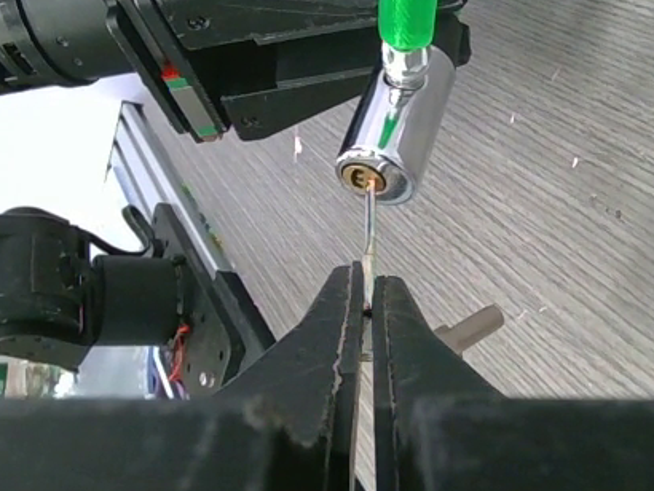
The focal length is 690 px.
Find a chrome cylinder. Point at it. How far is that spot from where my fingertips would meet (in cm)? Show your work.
Where the fingertips would meet: at (367, 289), depth ~ 14.9 cm
Chrome cylinder: at (399, 117), depth ~ 16.5 cm
Forward = object depth - fingertip depth = 16.5 - 14.9 = 1.6 cm
Right of the fingertips ~ 0.7 cm
Down from the fingertips ~ -3.9 cm
Straight-line distance = sqrt(forward**2 + right**2 + down**2) = sqrt(1.6**2 + 0.7**2 + (-3.9)**2) = 4.3 cm
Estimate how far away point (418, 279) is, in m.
0.286
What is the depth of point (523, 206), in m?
0.241
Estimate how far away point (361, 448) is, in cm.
10.7
